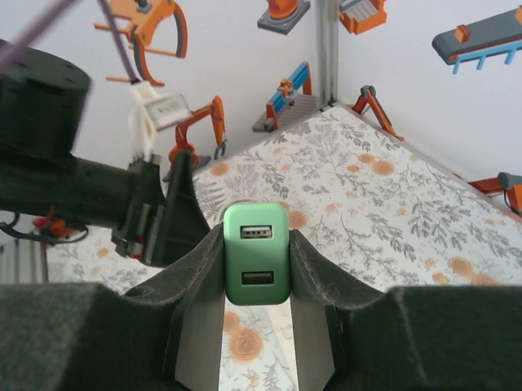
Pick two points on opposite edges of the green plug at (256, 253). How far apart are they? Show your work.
Physical span ≈ 3.9 cm
Endpoints: (255, 202), (258, 305)
Span in pixels = sqrt((258 - 255)^2 + (305 - 202)^2) = 103 px
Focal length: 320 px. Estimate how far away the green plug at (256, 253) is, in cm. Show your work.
Depth = focal length * physical span / span in pixels = 320 * 3.9 / 103 = 12.1 cm
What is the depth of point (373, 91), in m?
0.694
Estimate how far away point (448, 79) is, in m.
0.529
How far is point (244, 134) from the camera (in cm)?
78.8
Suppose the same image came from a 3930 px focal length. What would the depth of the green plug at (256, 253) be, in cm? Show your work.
Depth = focal length * physical span / span in pixels = 3930 * 3.9 / 103 = 148.8 cm
